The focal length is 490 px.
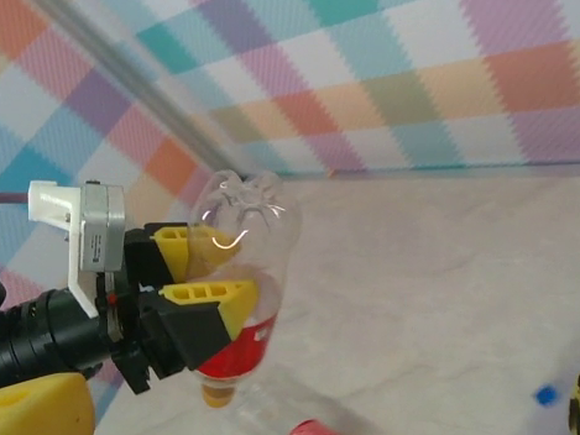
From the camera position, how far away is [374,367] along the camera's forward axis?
568mm

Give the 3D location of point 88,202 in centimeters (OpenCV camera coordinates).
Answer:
(-11.4, -0.9, 28.2)

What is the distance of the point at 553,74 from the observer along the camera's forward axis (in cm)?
49.6

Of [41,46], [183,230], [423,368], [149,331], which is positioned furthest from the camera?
[41,46]

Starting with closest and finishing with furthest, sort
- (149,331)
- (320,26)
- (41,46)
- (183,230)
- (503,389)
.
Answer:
(149,331)
(183,230)
(503,389)
(320,26)
(41,46)

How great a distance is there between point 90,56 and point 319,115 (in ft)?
1.342

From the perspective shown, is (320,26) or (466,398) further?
(320,26)

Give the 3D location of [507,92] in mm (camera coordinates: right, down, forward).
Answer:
(253, -146, 545)

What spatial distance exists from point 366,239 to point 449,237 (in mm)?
128

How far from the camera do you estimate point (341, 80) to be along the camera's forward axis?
65.9 cm

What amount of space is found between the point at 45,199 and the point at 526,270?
1.551 feet

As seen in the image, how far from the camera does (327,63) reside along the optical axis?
0.644m

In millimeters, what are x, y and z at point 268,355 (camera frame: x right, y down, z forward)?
(-28, 191, 679)

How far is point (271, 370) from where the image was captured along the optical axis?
0.659m

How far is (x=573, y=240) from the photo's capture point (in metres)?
0.510

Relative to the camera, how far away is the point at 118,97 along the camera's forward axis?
34.50 inches

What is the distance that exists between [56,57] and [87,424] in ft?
2.741

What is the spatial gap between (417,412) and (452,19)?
1.369 ft

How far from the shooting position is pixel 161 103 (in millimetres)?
909

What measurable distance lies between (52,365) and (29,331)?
0.026 m

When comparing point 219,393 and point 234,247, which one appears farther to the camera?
point 219,393

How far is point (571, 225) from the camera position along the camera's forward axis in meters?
0.522

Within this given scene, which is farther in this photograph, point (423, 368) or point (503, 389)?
point (423, 368)
